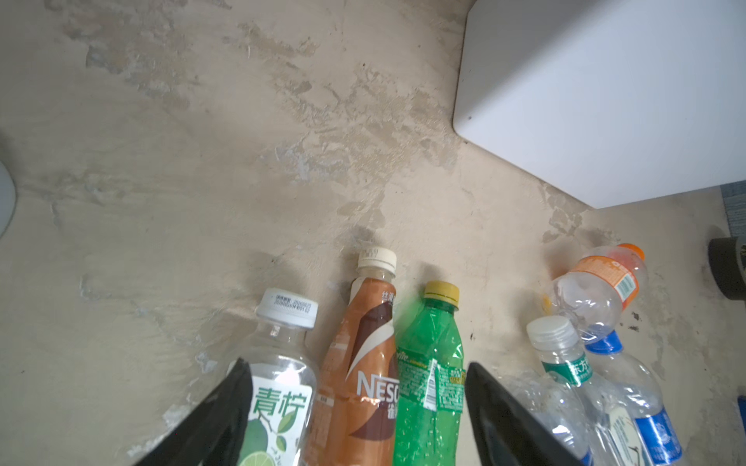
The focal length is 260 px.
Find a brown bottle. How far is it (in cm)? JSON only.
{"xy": [353, 418], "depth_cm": 15.8}
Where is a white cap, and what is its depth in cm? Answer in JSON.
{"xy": [283, 306], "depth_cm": 17.0}
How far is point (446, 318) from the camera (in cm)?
22.1
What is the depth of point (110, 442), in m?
0.159
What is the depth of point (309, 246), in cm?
22.4
